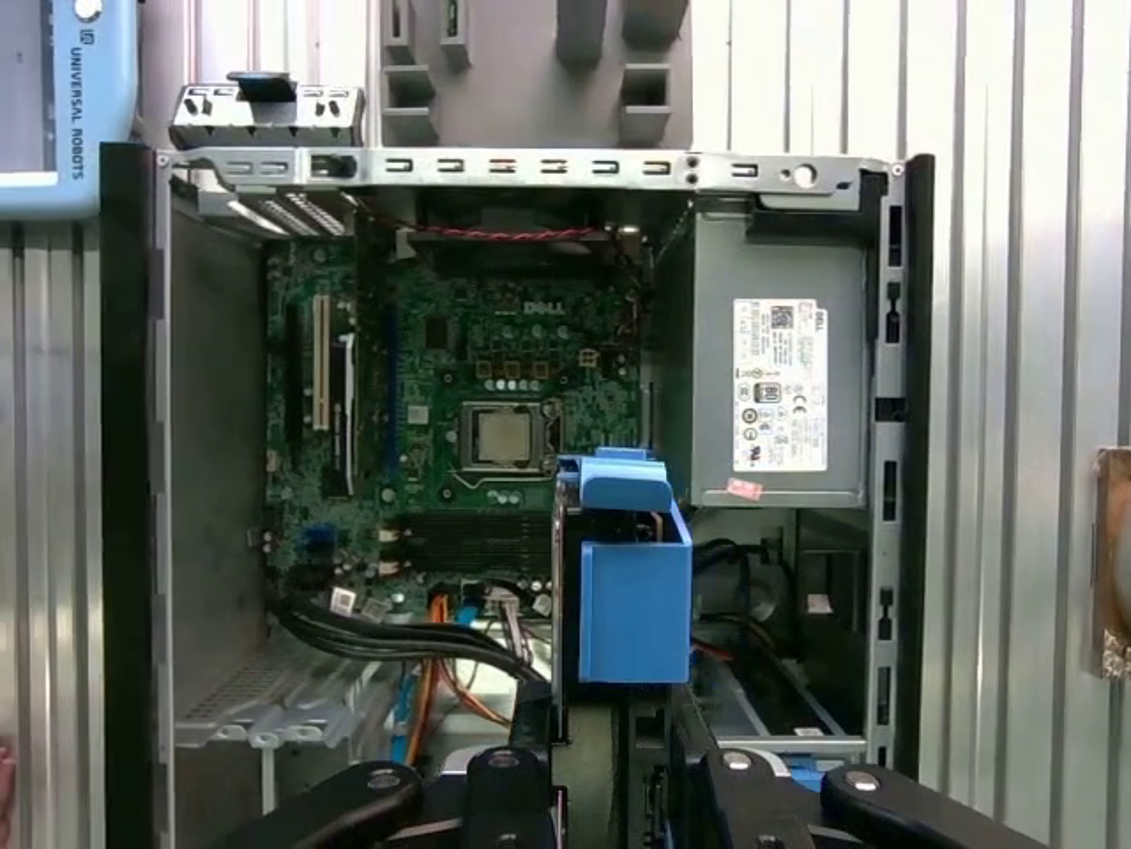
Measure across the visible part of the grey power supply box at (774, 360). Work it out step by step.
Physical size ≈ 13.0 cm
Opposite edges: (774, 211), (774, 504)
Size in pixels = 504 - 211 = 293 px
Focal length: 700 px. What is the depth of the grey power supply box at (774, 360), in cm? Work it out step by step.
Distance from the camera = focal length * physical size / size in pixels = 700 * 13.0 / 293 = 31.1 cm
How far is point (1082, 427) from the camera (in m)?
0.47
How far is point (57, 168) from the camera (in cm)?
42.5
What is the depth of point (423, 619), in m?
0.45
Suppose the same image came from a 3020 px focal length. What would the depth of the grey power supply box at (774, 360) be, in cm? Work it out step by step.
Distance from the camera = focal length * physical size / size in pixels = 3020 * 13.0 / 293 = 134.0 cm
